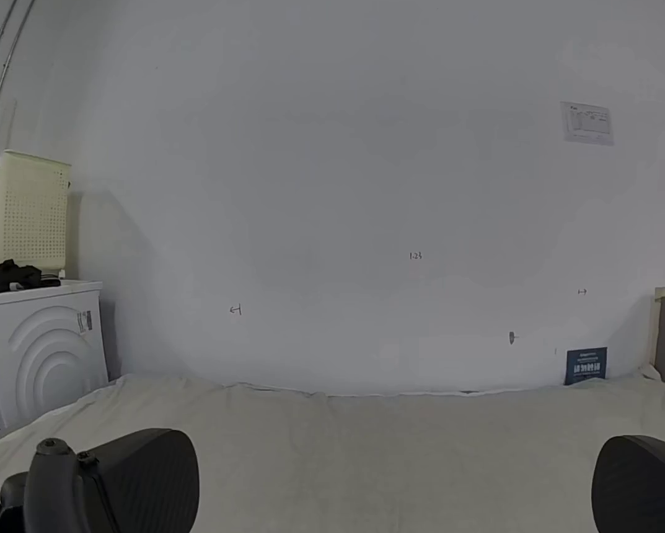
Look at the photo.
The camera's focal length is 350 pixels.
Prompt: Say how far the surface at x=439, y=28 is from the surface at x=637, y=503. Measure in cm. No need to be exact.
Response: ~144 cm

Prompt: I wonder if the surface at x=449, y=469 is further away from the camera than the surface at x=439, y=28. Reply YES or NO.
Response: NO

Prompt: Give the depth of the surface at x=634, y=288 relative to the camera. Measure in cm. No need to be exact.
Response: The depth is 97 cm.

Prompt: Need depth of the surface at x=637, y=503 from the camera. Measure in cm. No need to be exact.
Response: Approximately 5 cm.

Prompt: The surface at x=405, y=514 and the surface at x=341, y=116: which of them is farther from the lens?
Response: The surface at x=341, y=116 is the more distant one.

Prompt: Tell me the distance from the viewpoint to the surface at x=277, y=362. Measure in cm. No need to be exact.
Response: The surface at x=277, y=362 sits about 123 cm away.

